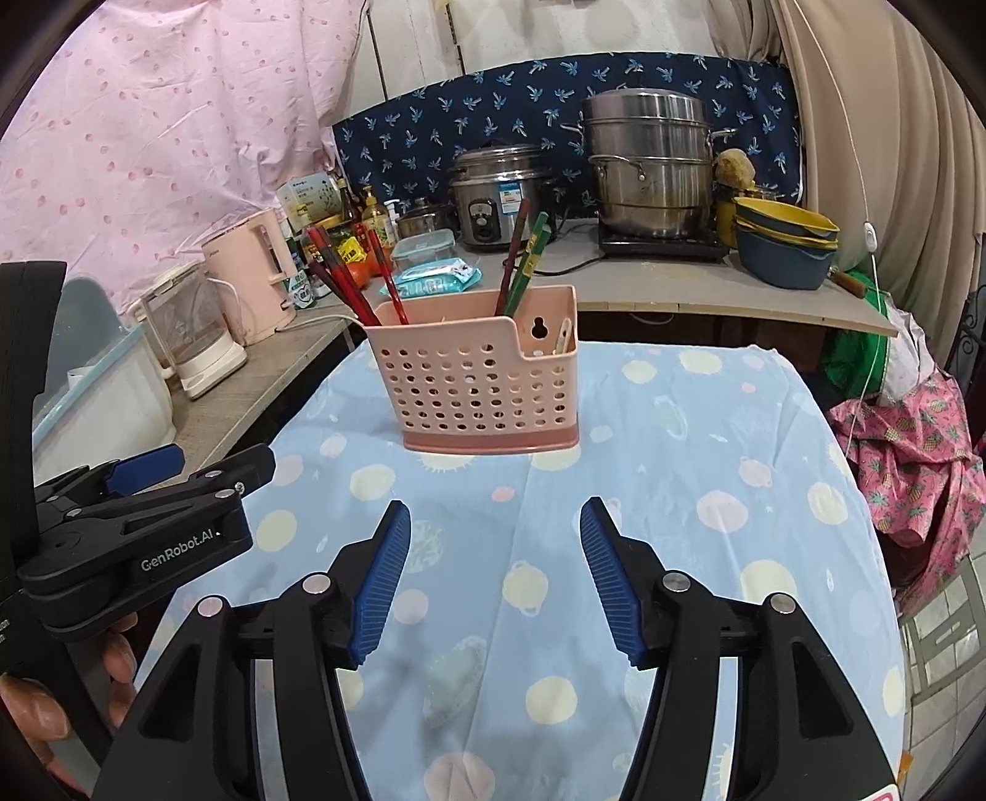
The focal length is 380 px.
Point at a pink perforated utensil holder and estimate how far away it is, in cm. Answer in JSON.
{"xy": [467, 382], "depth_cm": 33.4}
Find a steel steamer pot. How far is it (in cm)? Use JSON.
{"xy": [648, 140], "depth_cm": 53.6}
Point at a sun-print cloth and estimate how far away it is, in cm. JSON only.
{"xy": [498, 683], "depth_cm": 20.8}
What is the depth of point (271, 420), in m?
0.504
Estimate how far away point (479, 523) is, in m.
0.315
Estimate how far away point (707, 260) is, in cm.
67.3
